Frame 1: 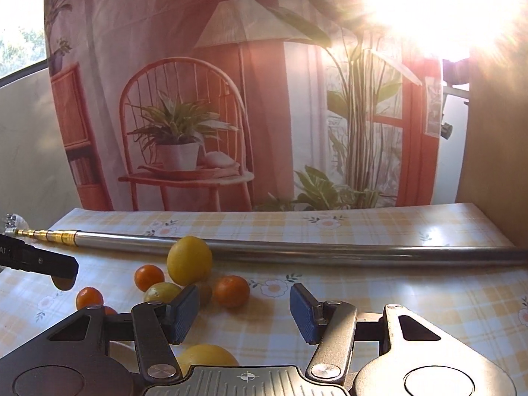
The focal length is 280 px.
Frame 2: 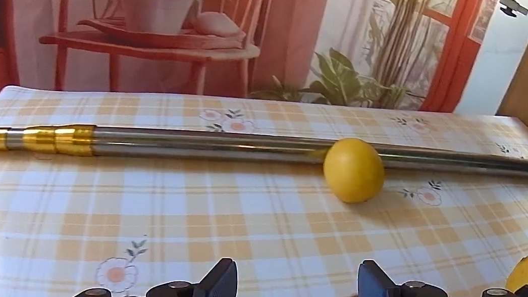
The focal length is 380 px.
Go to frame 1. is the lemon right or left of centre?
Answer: Left
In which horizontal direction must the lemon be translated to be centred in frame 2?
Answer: Left
